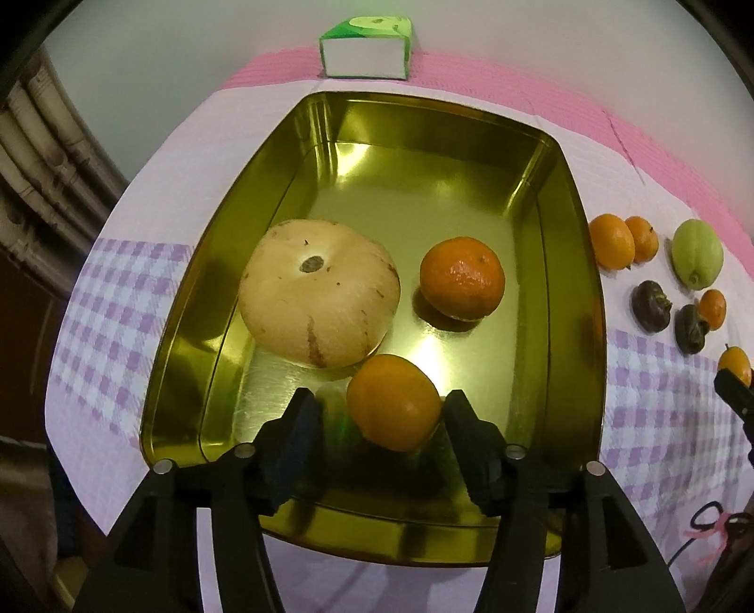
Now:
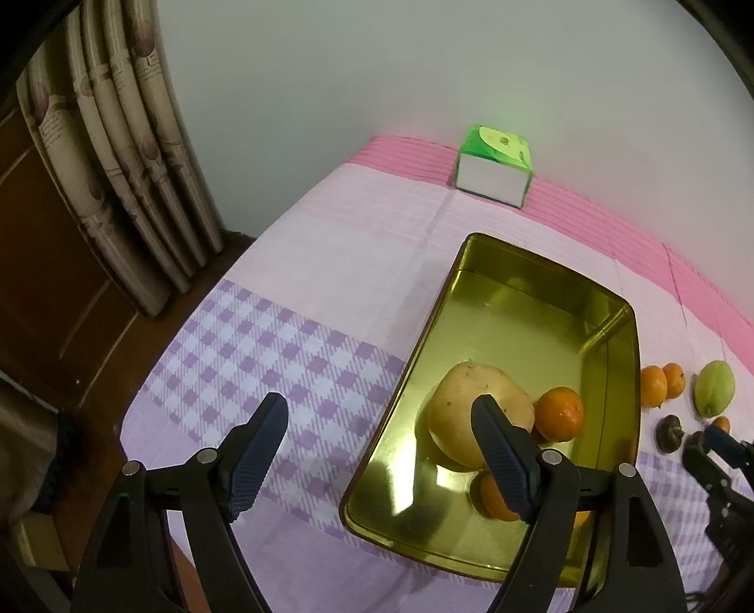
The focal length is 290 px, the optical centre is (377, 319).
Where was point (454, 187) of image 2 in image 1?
[324, 78]
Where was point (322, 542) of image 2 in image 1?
hidden
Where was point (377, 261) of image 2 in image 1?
[225, 164]
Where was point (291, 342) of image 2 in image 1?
[140, 273]
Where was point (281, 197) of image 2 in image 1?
hidden
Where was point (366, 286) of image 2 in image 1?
[211, 191]
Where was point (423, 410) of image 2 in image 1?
hidden
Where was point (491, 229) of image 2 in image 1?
hidden
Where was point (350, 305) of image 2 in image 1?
[193, 216]
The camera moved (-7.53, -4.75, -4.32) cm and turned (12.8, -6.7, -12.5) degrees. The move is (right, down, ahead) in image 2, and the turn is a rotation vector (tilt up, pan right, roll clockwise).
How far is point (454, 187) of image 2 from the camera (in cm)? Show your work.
Match in image 1: (324, 78)
Lens distortion: too large to triangulate
Estimated depth ≈ 34.6 cm
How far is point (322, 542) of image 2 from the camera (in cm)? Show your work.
Match in image 1: hidden, so can't triangulate
Estimated depth ≈ 14.4 cm
